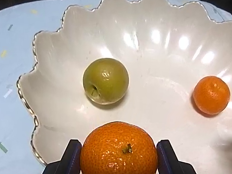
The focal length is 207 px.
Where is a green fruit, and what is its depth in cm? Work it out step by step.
Pixel: (106, 80)
Endpoints: (99, 58), (112, 104)
Apparent span = sqrt((112 - 99)^2 + (104 - 58)^2) = 48 px
Real span ≈ 4.7 cm
Depth = focal length * real span / apparent span = 207 * 4.7 / 48 = 20.3 cm
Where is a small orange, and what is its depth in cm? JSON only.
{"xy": [211, 95], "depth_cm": 20.9}
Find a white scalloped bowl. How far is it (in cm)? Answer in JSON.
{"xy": [154, 37], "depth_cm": 28.0}
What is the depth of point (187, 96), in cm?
24.3
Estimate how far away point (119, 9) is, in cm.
26.4
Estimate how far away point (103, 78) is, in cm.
19.7
